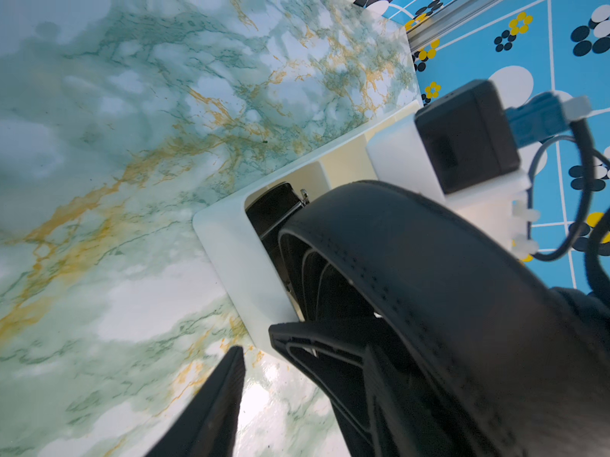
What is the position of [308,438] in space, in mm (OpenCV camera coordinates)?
(3, 173, 235)

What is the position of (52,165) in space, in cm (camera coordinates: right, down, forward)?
(-13.2, -3.1, 12.9)

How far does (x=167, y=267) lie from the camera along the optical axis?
16.4cm

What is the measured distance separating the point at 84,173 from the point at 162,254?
6.0 centimetres

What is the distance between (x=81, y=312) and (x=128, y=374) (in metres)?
0.041

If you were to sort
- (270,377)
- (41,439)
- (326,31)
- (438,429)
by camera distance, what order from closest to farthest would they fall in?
(438,429) → (41,439) → (270,377) → (326,31)

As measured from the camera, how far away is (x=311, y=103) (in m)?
0.286

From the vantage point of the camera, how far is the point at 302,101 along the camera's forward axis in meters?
0.275

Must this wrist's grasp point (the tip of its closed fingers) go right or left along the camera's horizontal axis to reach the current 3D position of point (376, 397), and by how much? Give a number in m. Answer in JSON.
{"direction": "right", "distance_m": 0.025}

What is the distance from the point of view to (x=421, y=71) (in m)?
0.592

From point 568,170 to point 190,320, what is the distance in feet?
2.159

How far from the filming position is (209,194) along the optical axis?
7.44 inches

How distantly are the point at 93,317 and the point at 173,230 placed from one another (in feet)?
0.196

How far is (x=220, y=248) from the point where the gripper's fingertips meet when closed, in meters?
0.093

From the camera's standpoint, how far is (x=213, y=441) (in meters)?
0.070

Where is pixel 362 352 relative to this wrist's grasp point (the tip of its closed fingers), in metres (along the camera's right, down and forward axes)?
(0.025, 0.000, 0.006)

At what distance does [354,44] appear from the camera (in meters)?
0.368

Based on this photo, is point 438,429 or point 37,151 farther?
point 37,151

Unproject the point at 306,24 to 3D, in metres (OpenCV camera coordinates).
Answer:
(0.001, -0.227, 0.293)

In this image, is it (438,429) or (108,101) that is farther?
(108,101)

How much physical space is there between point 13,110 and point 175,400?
0.171 meters

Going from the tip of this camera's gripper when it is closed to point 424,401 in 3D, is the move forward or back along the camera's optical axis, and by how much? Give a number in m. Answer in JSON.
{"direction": "back", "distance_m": 0.023}

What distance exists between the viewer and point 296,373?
0.763ft

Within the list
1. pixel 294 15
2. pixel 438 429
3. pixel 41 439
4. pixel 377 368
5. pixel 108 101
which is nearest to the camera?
pixel 438 429

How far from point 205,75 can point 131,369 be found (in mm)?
196

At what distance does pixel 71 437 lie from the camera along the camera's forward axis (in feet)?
0.418

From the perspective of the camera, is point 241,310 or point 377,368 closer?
point 377,368
